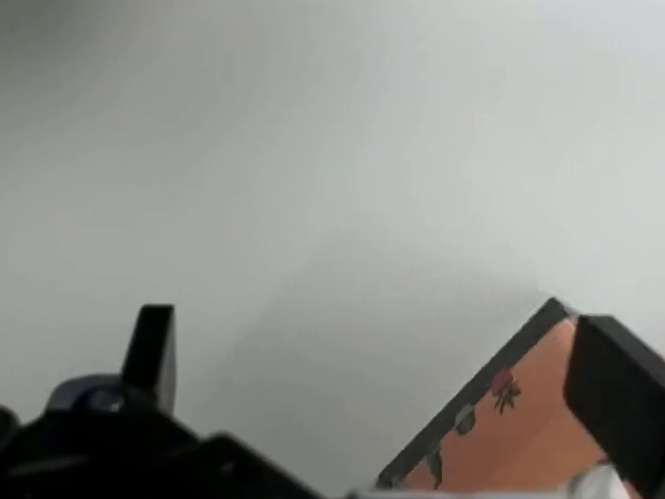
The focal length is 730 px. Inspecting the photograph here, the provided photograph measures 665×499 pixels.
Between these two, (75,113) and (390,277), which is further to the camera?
(390,277)

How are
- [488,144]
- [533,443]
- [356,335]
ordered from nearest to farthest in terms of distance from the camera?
[533,443] → [488,144] → [356,335]

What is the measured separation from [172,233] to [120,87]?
0.129 m

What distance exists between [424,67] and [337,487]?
404mm

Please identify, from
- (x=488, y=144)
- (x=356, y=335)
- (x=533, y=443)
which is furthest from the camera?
(x=356, y=335)

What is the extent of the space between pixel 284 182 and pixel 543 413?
0.863 ft

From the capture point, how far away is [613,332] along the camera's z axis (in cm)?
15.1

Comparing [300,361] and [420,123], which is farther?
[300,361]

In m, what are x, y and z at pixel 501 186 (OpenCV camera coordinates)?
(0.133, -0.050, 0.608)

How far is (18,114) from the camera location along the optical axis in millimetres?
578

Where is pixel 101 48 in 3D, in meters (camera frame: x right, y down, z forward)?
(-0.181, -0.159, 0.560)

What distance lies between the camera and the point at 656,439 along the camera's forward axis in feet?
0.446

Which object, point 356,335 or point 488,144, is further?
point 356,335

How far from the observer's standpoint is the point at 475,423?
2.038 feet

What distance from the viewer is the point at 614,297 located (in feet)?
2.119

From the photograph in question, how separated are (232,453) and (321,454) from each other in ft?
2.078

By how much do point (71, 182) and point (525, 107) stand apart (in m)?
0.370

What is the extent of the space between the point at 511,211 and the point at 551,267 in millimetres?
61

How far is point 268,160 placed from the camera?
0.596 m

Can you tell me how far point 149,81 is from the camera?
0.571 metres

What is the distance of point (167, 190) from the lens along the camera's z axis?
1.980ft

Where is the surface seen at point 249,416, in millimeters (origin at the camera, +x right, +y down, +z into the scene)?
(-79, 158, 689)

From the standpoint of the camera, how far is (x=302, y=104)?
58.1 centimetres
